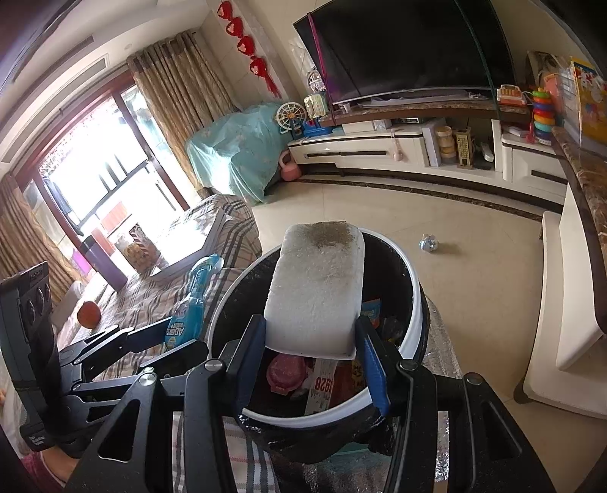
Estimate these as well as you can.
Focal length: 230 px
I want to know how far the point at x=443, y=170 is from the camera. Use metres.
0.970 m

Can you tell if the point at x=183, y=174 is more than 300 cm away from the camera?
No

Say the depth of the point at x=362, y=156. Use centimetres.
131.0 cm

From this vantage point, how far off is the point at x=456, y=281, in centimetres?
65.6 cm

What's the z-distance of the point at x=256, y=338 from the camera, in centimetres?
9.9 cm

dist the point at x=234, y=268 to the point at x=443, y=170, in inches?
43.7 in

